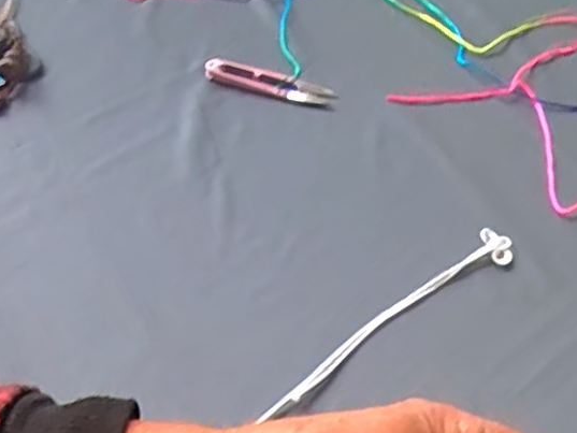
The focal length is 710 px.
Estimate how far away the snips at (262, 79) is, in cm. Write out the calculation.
Edge pixels: (204, 67), (334, 99)
Physical span: about 10.3 cm
Span in the image = sqrt((334 - 204)^2 + (99 - 67)^2) = 134 px
Distance = focal length * physical span / span in the image = 710 * 10.3 / 134 = 54.6 cm
